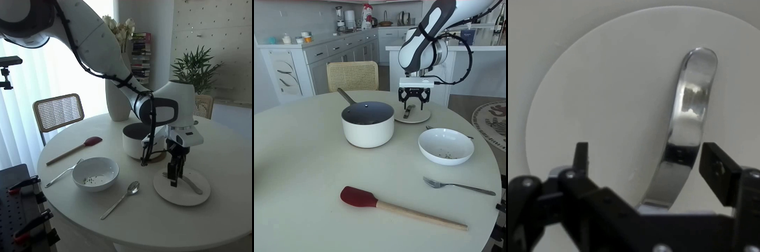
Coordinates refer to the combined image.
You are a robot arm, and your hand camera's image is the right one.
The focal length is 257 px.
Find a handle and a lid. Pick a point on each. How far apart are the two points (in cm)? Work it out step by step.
Handle: at (688, 123), depth ≈ 17.2 cm
Lid: at (609, 87), depth ≈ 17.9 cm
Offset across the image ≈ 5.8 cm
Depth offset = 17.9 − 17.2 = 0.7 cm
Distance = √(offset across the image² + depth offset²) = √(5.8² + 0.7²) = 5.8 cm
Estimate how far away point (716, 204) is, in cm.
20.9
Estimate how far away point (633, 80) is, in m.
0.175
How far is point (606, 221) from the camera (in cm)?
8.4
